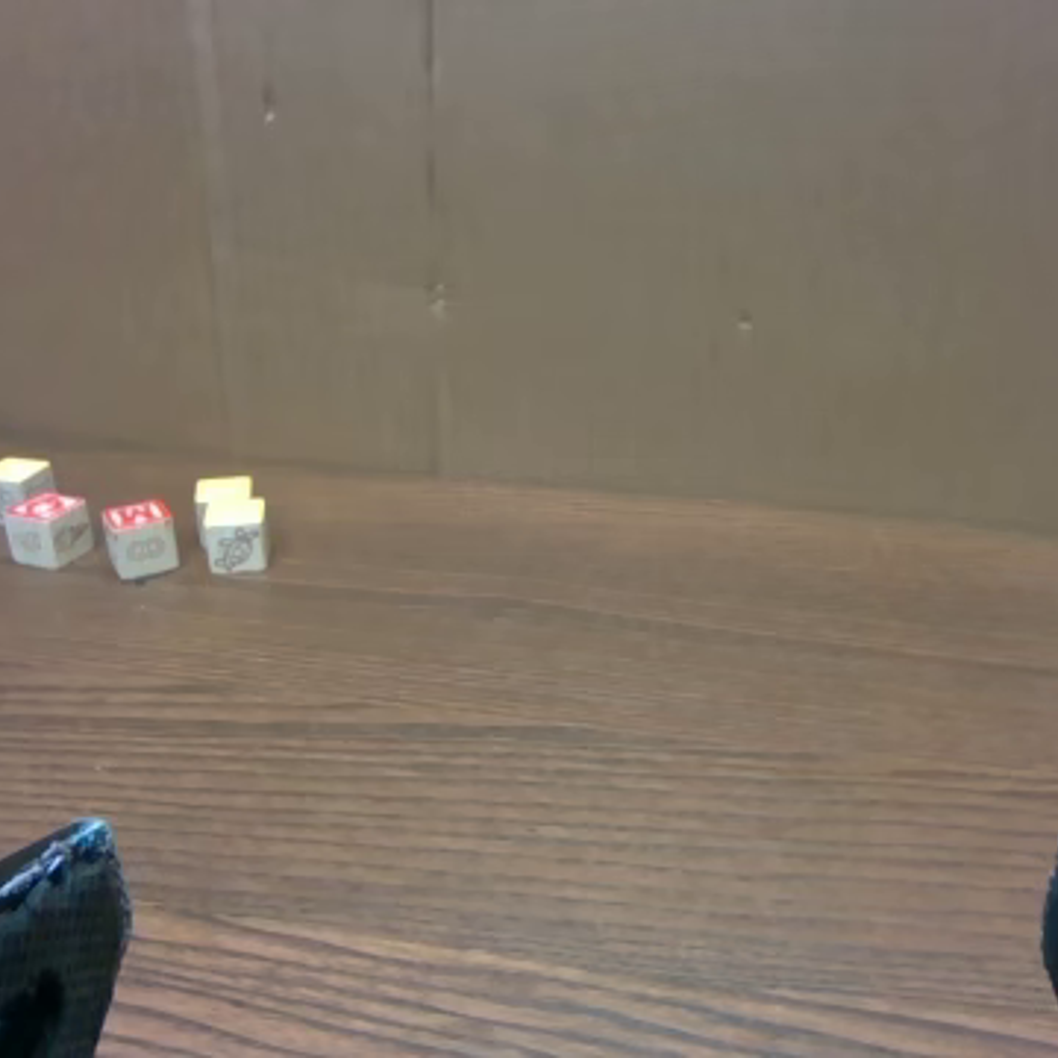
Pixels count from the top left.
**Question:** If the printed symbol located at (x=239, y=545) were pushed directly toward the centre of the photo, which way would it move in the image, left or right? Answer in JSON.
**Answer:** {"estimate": "right"}

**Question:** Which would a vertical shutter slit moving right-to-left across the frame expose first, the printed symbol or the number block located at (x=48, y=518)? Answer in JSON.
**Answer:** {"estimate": "the printed symbol"}

